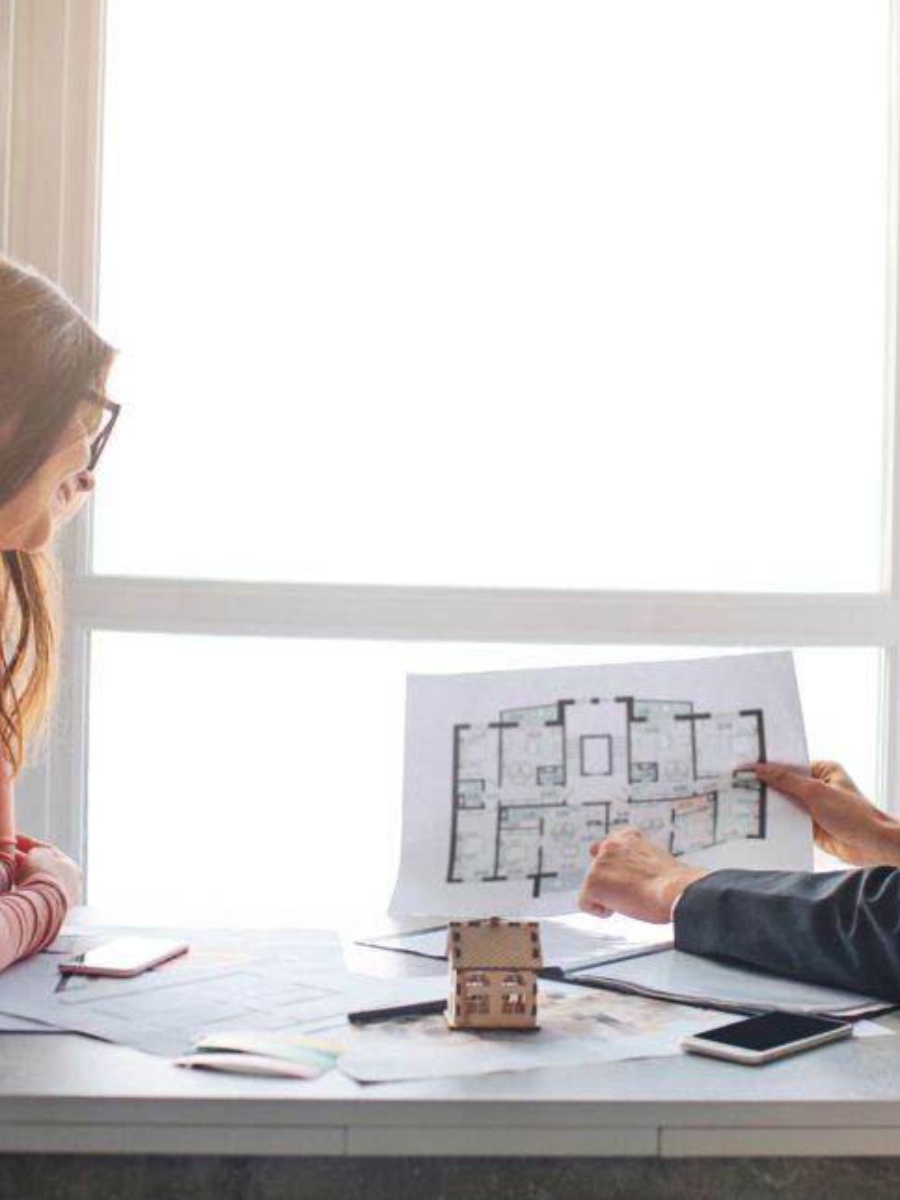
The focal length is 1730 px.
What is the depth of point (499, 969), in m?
1.254
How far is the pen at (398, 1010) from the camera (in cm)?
129.6
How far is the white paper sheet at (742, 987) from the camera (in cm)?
142.7
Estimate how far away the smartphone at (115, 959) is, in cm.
146.1
